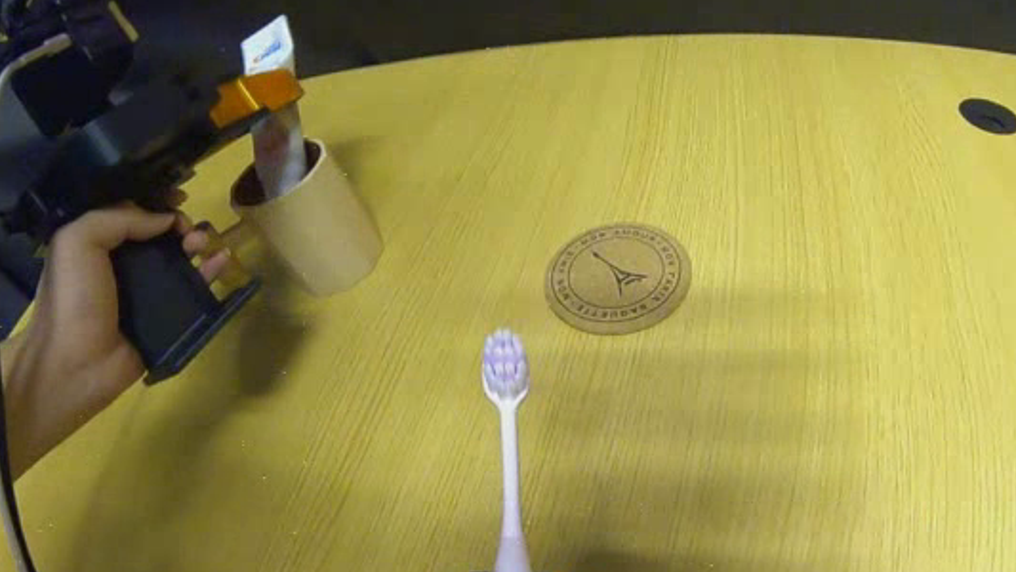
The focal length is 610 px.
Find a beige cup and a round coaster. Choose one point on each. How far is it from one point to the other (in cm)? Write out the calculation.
Beige cup: at (309, 224), depth ≈ 40.5 cm
Round coaster: at (614, 281), depth ≈ 38.4 cm
Difference in the image plane ≈ 20.9 cm
Depth difference = 40.5 - 38.4 = 2.1 cm
Total distance = sqrt(difference in the image plane^2 + depth difference^2) = sqrt(20.9^2 + 2.1^2) = 21.0 cm
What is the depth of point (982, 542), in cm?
20.4
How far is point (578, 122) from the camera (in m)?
0.500
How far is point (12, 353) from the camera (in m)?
0.207
